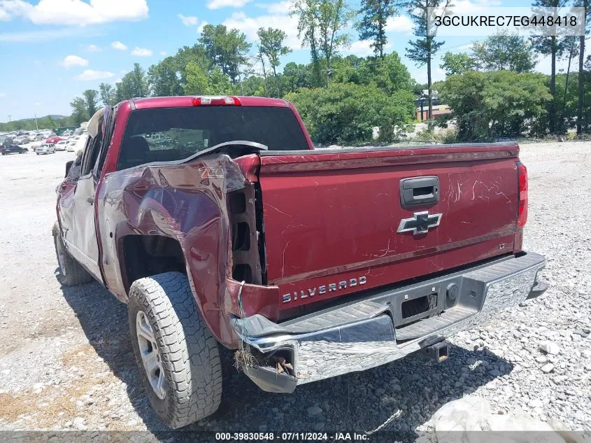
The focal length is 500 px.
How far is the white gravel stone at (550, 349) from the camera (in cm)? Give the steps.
Edge pixels: (539, 346), (560, 349)
True size: about 15.8 cm
Size in the image = sqrt((560 - 539)^2 + (349 - 346)^2) = 21 px
Distance = focal length * true size / size in the image = 500 * 15.8 / 21 = 376.2 cm
